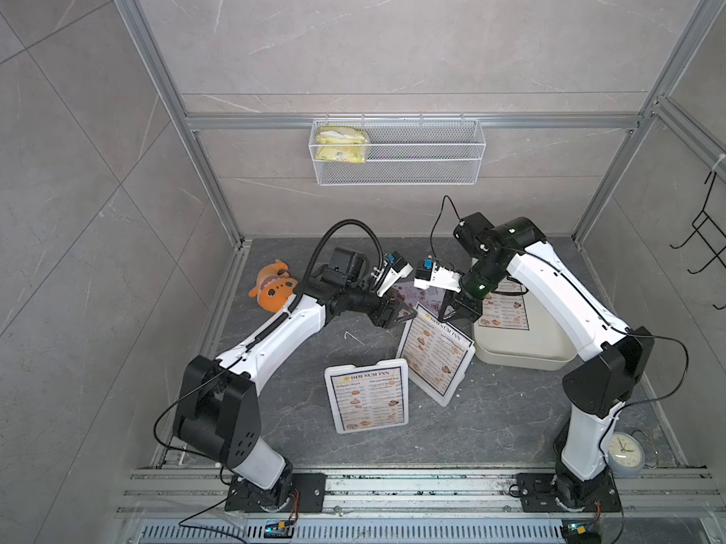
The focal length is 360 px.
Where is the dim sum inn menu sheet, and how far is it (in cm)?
(373, 398), 76.9 cm
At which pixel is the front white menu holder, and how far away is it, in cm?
(367, 397), 76.8 cm
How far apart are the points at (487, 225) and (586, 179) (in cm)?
65.0
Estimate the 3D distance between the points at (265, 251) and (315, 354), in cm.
42.9
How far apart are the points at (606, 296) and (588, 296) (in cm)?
74.1
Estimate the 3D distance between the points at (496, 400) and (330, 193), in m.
0.765
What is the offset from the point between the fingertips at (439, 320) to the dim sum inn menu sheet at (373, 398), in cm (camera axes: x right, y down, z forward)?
-14.0, 16.8, 0.8
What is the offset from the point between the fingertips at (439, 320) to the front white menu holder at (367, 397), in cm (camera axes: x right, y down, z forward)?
-15.3, 16.6, 0.6
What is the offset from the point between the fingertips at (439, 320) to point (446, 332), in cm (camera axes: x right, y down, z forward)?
1.4, 2.6, 0.3
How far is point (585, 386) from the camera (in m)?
0.504
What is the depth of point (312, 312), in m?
0.569
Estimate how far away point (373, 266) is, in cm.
72.2
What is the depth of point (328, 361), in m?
0.950
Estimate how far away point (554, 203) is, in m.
1.164
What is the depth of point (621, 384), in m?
0.511
